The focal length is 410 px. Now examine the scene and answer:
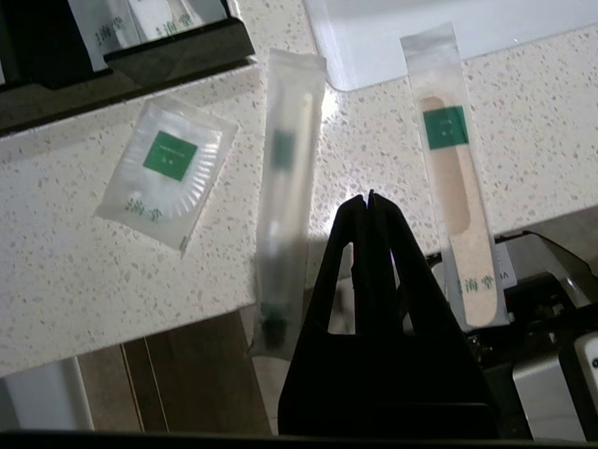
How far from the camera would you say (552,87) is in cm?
28.2

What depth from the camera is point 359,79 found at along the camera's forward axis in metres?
0.30

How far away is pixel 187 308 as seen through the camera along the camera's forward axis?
0.29 m

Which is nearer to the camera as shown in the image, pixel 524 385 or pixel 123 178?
pixel 123 178

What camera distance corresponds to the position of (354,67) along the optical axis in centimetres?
29.7

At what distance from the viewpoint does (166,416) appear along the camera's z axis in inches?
24.82

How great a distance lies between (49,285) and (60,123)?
0.387 feet

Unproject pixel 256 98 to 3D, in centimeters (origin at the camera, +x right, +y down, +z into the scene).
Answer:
(-3.1, -9.2, 30.0)

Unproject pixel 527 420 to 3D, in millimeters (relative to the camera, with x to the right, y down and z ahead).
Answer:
(230, 197, 384)

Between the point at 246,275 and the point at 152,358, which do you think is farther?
the point at 152,358

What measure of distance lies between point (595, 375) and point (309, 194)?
0.36m

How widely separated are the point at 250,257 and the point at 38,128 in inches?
7.14

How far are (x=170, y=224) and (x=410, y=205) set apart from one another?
16.8 centimetres

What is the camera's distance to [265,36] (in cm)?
30.4

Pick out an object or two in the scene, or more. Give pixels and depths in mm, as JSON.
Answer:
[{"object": "counter", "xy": [28, 281], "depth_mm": 303}]

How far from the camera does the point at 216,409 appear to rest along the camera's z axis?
0.82 metres

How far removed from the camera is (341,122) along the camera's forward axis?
294 millimetres
